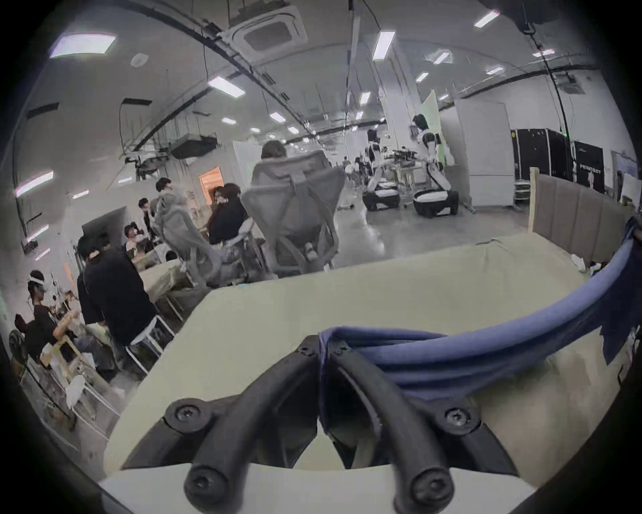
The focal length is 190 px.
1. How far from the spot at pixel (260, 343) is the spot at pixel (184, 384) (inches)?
12.4 in
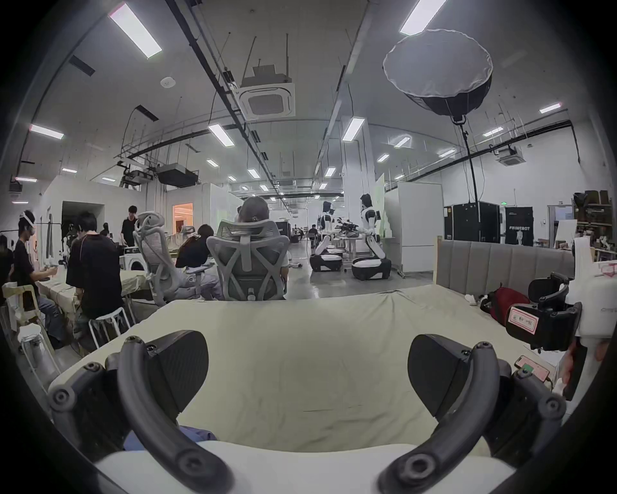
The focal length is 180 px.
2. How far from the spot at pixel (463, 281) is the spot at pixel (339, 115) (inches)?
253.0 in
